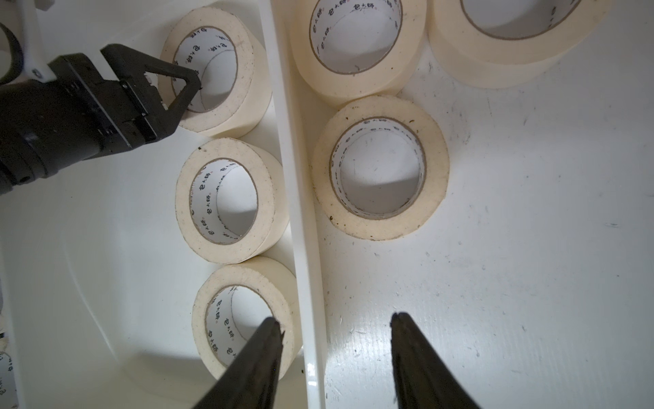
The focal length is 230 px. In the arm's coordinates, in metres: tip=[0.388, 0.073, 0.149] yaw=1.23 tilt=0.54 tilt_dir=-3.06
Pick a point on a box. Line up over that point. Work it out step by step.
Box: at (313, 307)
Going straight down, the gripper lands at: (363, 259)
Offset right in the image ≈ -0.025 m
Offset up in the image ≈ -0.013 m
Image right, in the arm's axes = (cos(yaw), sin(yaw)) = (cos(1.23), sin(1.23)) = (0.334, 0.942)
Image up, in the arm's axes = (-sin(yaw), cos(yaw)) = (-0.942, 0.334)
Move = offset right × image right + offset up × image up = -0.025 × (0.334, 0.942) + (-0.013) × (-0.942, 0.334) = (0.004, -0.028) m
Goal = tip + move = (0.388, 0.073) + (0.004, -0.028) = (0.392, 0.045) m
Length of the move = √(0.004² + (-0.028)²) = 0.028 m
Lined up to begin with (within 0.02 m)? 0.028 ≥ 0.02, so no
